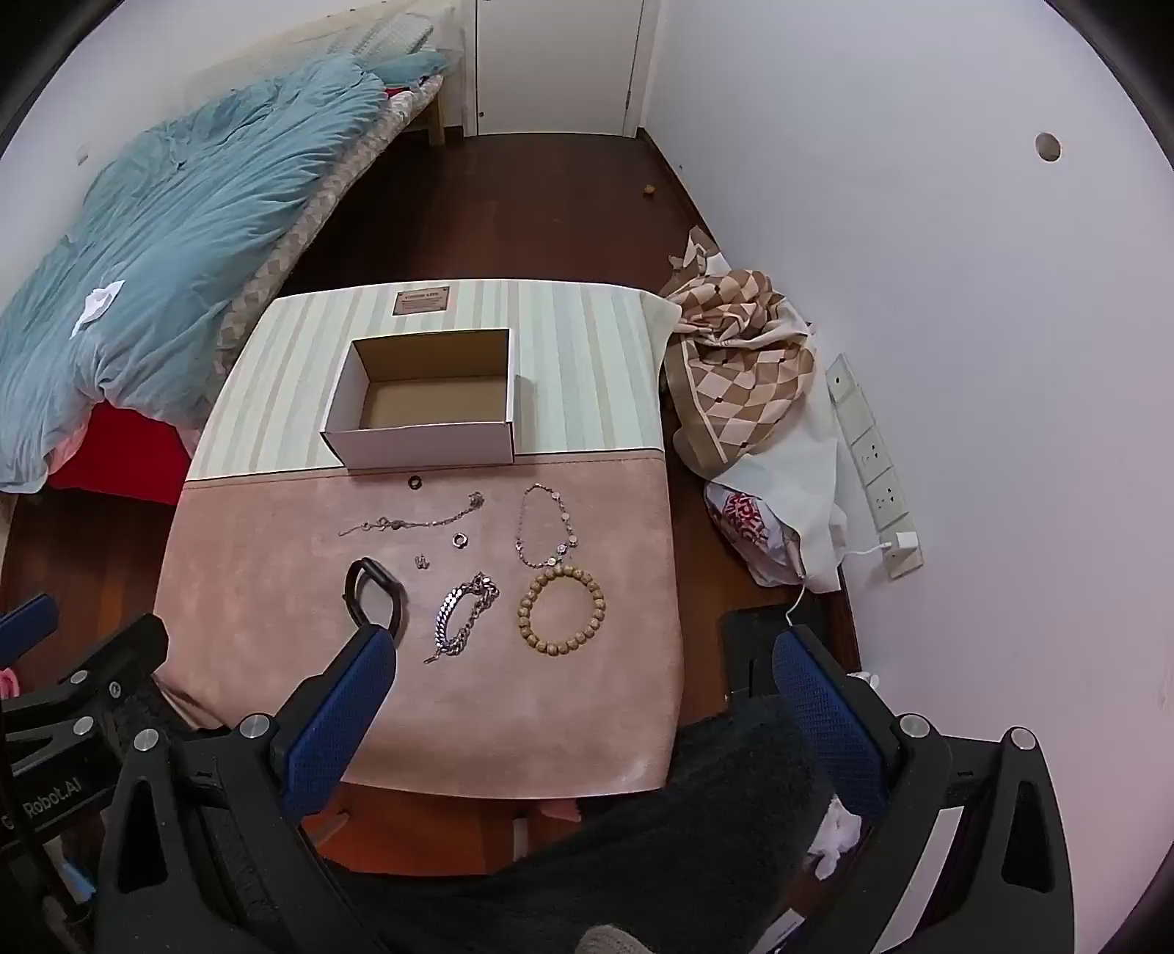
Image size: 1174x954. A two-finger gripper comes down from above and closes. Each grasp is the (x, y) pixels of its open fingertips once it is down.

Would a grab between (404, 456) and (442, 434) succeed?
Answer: No

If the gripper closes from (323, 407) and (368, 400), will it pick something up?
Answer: Yes

